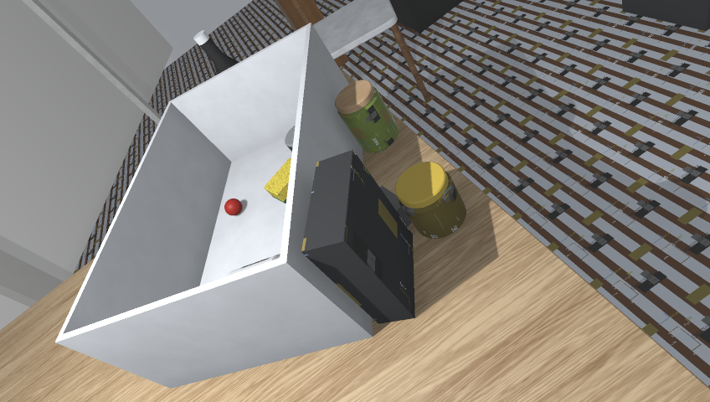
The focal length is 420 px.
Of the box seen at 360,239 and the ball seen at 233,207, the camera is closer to the box.
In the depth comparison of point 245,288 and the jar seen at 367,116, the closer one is point 245,288.
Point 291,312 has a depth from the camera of 560 mm.
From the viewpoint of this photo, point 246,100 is 1006 mm away.
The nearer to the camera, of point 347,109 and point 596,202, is point 347,109.
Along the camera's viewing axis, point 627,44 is 1694 mm out.
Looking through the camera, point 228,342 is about 620 mm away.
